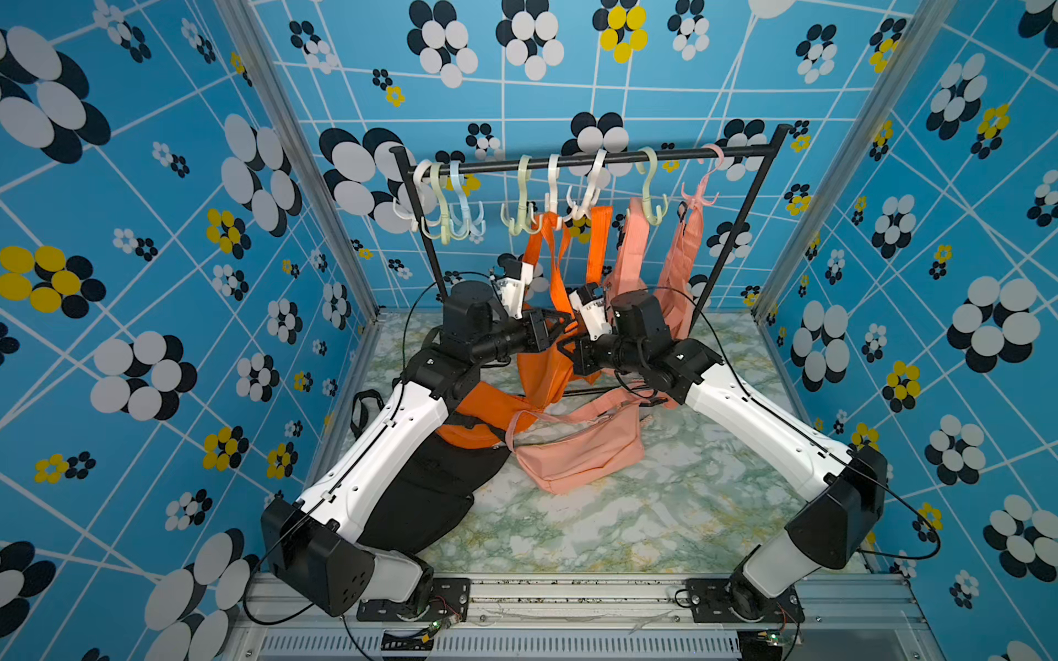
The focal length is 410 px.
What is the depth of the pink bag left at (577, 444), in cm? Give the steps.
Actual span ≈ 28.7 cm
Edges: (513, 457), (641, 430)
Apparent span = √((641 − 513)² + (457 − 430)²) = 131 px
Distance from the camera = focal length × actual span ÷ apparent span = 410 × 28.7 ÷ 131 = 89.8 cm
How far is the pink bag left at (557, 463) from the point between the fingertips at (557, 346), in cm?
27.7
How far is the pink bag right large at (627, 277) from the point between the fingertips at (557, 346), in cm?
19.2
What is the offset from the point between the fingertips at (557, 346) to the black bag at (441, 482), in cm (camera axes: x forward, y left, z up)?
11.9, 24.8, -29.5
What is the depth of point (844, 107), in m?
0.825
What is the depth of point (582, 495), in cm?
87.8
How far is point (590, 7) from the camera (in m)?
0.726
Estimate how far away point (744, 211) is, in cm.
76.9
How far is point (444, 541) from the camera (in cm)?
82.6
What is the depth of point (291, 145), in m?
0.852
